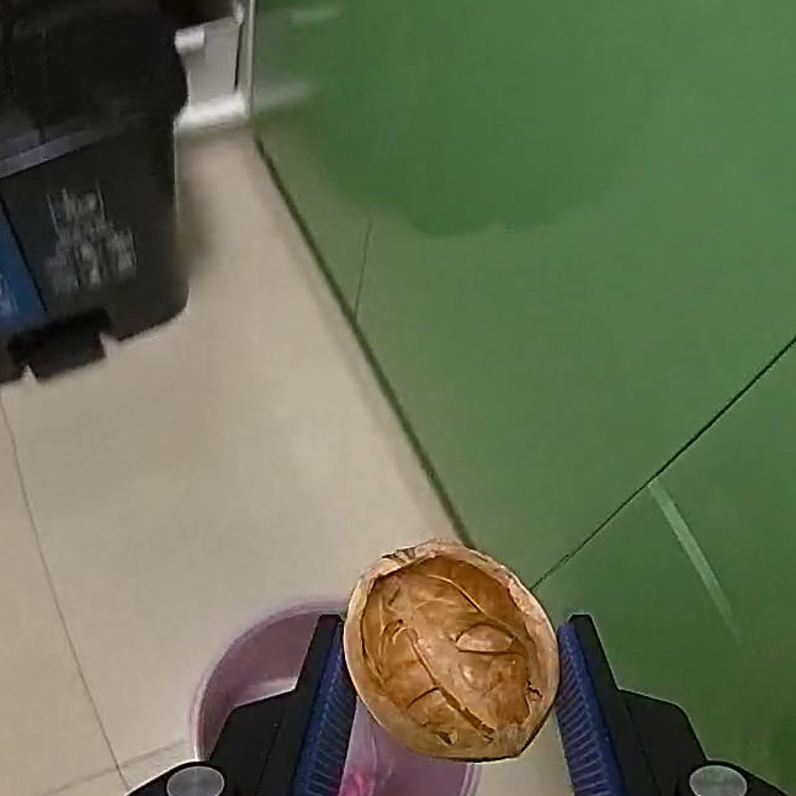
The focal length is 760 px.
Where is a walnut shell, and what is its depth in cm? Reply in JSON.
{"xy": [449, 647], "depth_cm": 11.8}
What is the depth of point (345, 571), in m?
0.84
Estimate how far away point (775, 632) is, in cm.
41.1
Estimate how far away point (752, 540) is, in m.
0.40
